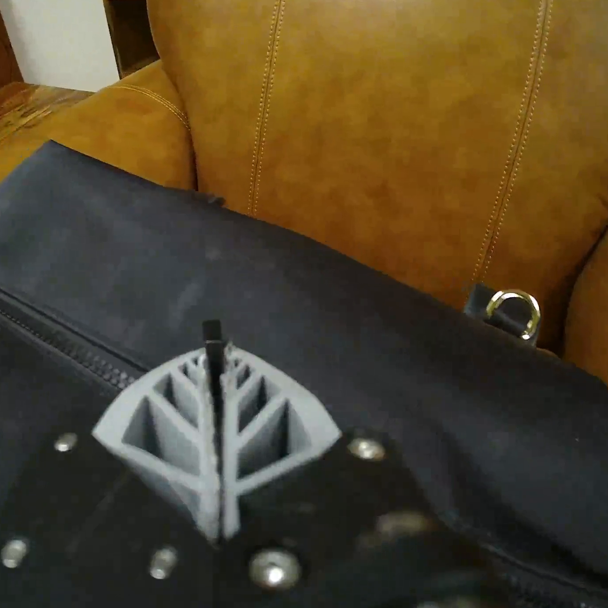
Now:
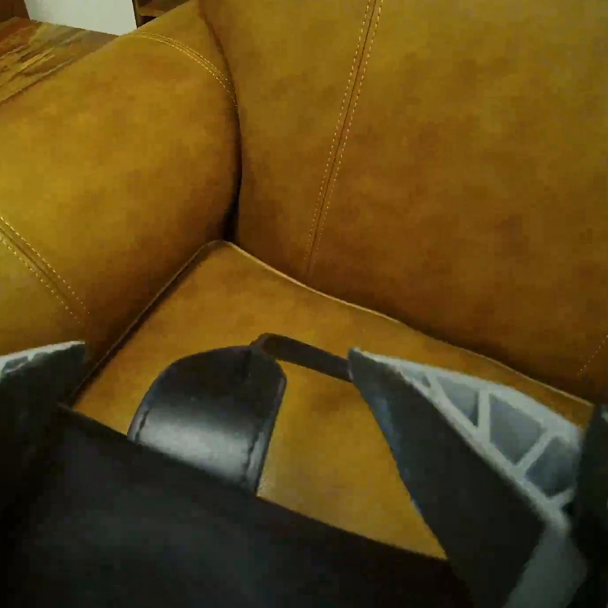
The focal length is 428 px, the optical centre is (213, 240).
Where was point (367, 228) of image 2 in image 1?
[286, 205]
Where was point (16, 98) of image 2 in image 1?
[27, 130]
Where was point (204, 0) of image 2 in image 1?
[164, 58]
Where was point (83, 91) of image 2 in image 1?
[76, 122]
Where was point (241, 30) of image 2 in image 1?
[189, 74]
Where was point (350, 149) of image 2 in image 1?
[267, 149]
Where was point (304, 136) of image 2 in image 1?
[236, 144]
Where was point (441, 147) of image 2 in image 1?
[326, 138]
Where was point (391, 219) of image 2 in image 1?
[301, 196]
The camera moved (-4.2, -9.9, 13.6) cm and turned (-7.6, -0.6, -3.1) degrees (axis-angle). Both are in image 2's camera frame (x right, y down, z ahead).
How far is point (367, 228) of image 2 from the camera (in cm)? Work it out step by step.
Match in image 1: (286, 205)
Lens distortion: small
With the camera's turn undone = (286, 205) rotated by (7.6, 0.6, 3.1) degrees = (295, 151)
Disparity in y = 151 − 228 = -77 px
Pixels from centre = 151 − 240 = -89 px
Depth = (focal length × move down − pixels from centre × move ahead) ÷ disparity = (428 × (-9.9) − (-89) × 13.6) ÷ (-77) = (-4237.2 − (-1210.4)) ÷ (-77) = -3026.8 ÷ (-77) = 39.3 cm
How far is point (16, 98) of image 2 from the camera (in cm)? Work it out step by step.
Match in image 1: (27, 130)
Lens distortion: too large to triangulate
Depth by eye ≈ 42.3 cm
